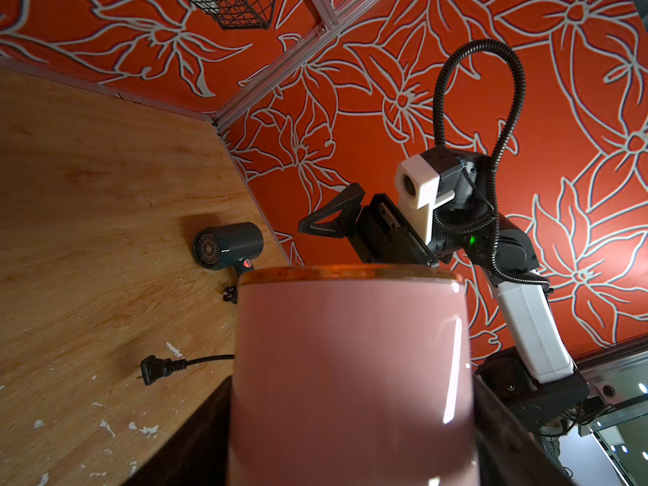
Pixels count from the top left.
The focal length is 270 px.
Input: Tell me the distance between the camera and the surface at column 51, row 155. In centimeters, please. Tell me briefly.
Output: Maybe 39.4cm.
Input: Can you measure the surface at column 395, row 273 to the surface at column 51, row 155? In centimeters, please. Tell me briefly.
Output: Around 51.1cm.
Input: does the surface at column 475, row 180 exceed 50cm in distance from the camera
Output: no
Input: Is the surface at column 395, row 273 more remote from the camera than the surface at column 222, row 273?
Output: no
Input: delta depth the surface at column 591, row 32 vs the surface at column 71, row 177? In centimeters, please. Tell me briefly.
Output: About 11.3cm.
Input: Looking at this photo, what's the depth of the surface at column 127, row 222? In centimeters, please. Tell me briefly.
Output: 43.8cm.
